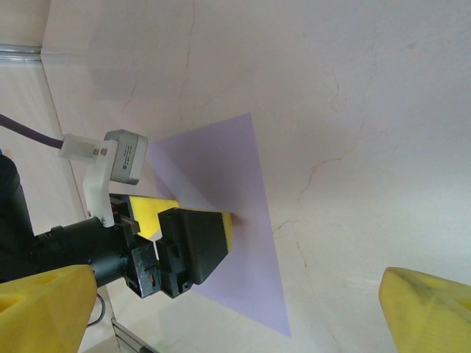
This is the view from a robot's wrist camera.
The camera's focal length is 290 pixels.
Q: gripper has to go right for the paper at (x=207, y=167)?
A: No.
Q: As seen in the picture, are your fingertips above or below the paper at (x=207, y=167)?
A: Below.
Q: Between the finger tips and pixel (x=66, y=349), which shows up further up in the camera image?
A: The finger tips.
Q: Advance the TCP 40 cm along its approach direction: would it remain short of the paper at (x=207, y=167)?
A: No.
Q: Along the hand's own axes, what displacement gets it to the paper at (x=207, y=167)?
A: Left: 3.0 cm, down: 4.9 cm and forward: 19.3 cm.
